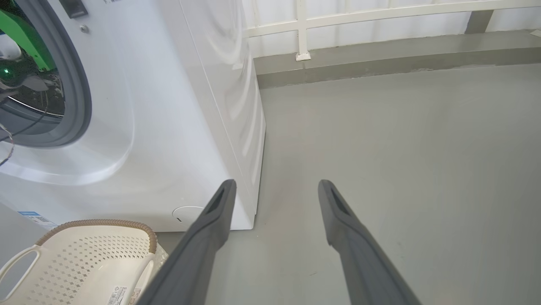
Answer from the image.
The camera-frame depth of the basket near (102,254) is 0.45 metres.
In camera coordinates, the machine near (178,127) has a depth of 0.26 metres.
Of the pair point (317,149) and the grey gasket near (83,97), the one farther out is point (317,149).
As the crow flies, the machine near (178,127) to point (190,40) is 0.10 metres.
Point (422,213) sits 0.43 metres from the camera.
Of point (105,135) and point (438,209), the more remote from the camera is point (438,209).
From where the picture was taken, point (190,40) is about 0.23 metres away.
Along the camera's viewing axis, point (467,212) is 0.41 metres out.
